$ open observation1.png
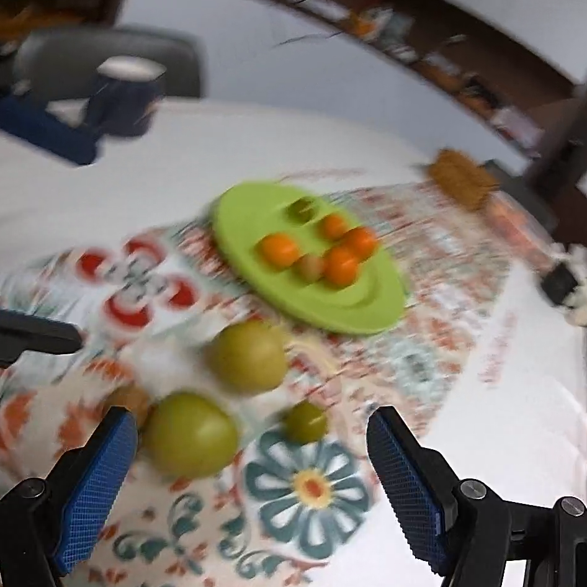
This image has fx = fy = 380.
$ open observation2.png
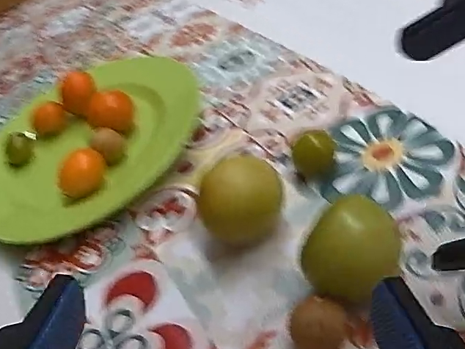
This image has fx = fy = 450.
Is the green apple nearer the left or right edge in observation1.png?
left
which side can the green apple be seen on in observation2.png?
right
